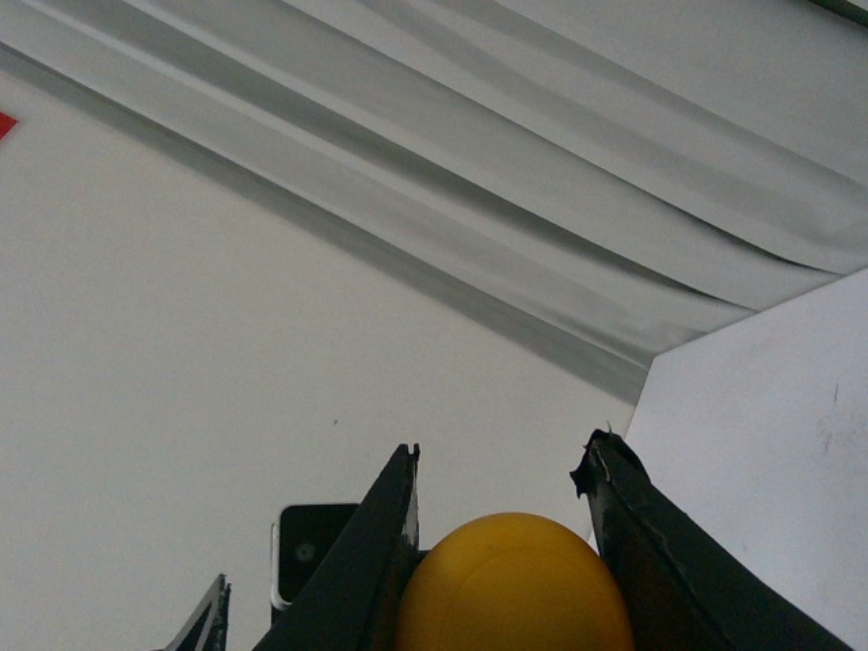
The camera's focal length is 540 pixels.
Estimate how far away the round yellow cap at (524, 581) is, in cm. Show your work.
Real size ≈ 3.0 cm
Edge pixels: (410, 581), (613, 581)
Apparent size = 613 - 410 = 203 px
Depth = focal length · real size / apparent size = 540 · 3.0 / 203 = 8.0 cm
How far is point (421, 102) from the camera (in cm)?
53.4
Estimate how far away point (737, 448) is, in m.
0.584
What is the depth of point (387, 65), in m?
0.507
